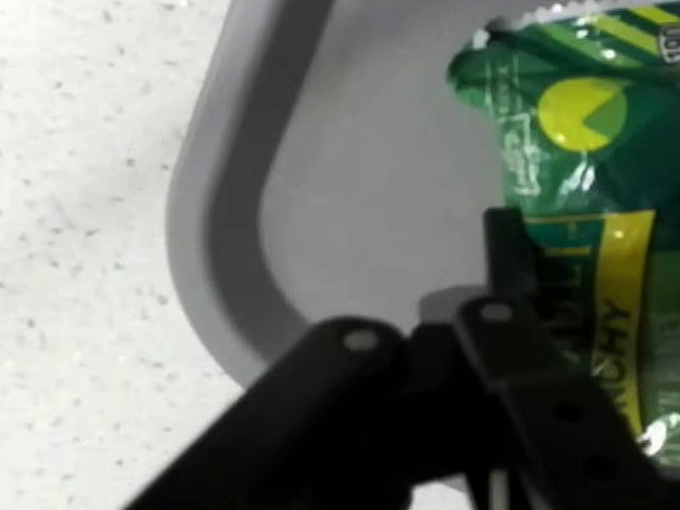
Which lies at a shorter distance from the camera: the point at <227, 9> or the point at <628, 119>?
The point at <628, 119> is nearer.
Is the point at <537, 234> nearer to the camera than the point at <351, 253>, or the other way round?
The point at <537, 234>.
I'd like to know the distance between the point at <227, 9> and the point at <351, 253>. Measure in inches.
roughly 2.8 inches
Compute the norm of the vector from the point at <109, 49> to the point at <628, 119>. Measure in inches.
5.8 inches or so.
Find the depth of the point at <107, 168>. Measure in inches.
Roughly 10.1 inches.
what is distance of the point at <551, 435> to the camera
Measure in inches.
The point at <551, 435> sits about 3.7 inches away.
